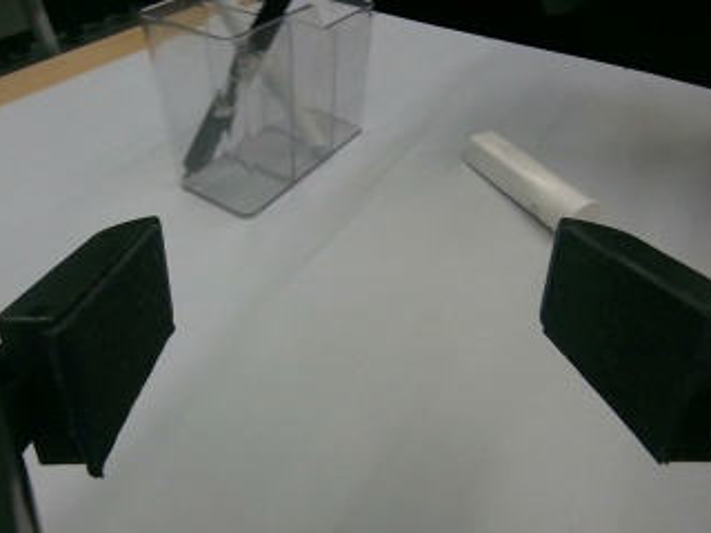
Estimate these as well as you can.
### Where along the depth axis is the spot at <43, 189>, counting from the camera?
About 28.6 centimeters.

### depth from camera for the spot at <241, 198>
Around 27.4 centimeters.

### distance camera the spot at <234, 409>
Roughly 19.3 centimeters from the viewpoint.

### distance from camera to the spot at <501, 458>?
About 18.6 centimeters.

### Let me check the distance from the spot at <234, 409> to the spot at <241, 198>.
About 12.7 centimeters.

